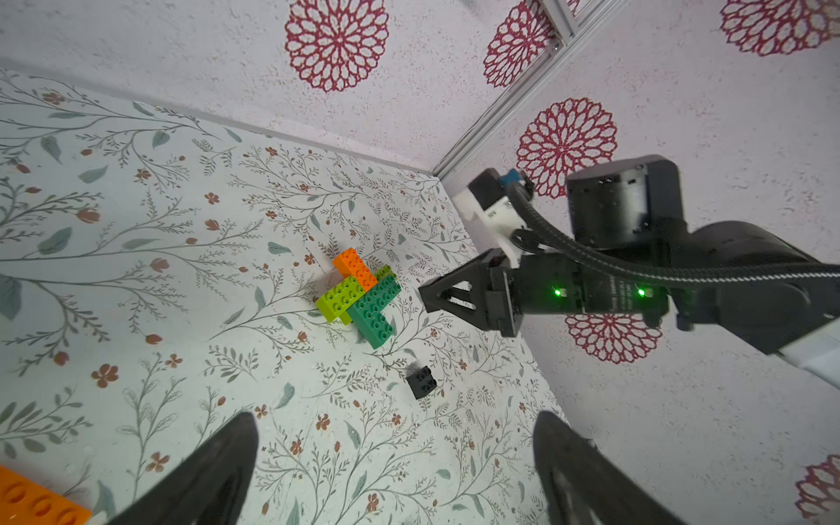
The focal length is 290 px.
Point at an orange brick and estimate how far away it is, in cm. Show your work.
Position in the image: (348, 261)
Opposite edges: (341, 253), (369, 289)
Size in the image = √((369 − 341)² + (289 − 253)²) = 46 px
Real size ≈ 6.3 cm
Distance from the camera = focal length × real size ÷ size in the image = 290 × 6.3 ÷ 46 = 39.7 cm
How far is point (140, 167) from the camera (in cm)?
34.3
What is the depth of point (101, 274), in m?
0.274
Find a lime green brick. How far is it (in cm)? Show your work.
Position in the image: (348, 290)
Opposite edges: (322, 313), (358, 282)
Size in the image = √((358 − 322)² + (313 − 282)²) = 48 px
Real size ≈ 6.4 cm
Distance from the camera = focal length × real size ÷ size in the image = 290 × 6.4 ÷ 48 = 38.7 cm
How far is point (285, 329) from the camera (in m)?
0.355
